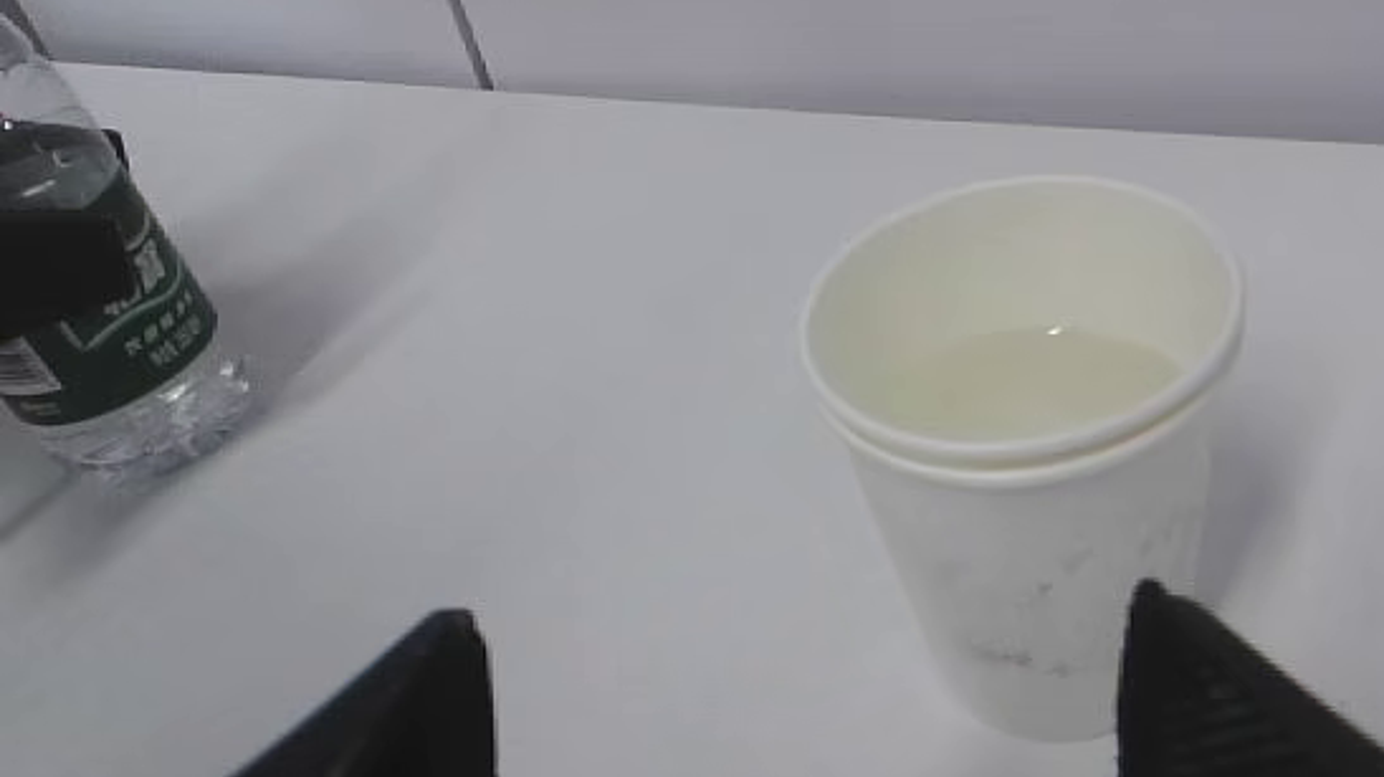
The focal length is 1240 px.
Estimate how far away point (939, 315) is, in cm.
24.5
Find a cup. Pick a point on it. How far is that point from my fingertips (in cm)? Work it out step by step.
Where the fingertips would meet: pixel (803, 670), depth ≈ 12.1 cm
Cup: pixel (1025, 459), depth ≈ 18.4 cm
Forward = object depth - fingertip depth = 18.4 - 12.1 = 6.3 cm
Right of the fingertips ≈ 3.2 cm
Down from the fingertips ≈ -1.8 cm
Distance = √(forward² + right² + down²) = √(6.3² + 3.2² + (-1.8)²) = 7.3 cm
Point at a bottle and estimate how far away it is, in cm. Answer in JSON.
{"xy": [102, 315], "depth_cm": 34.0}
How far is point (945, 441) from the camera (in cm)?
18.6
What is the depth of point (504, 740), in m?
0.27
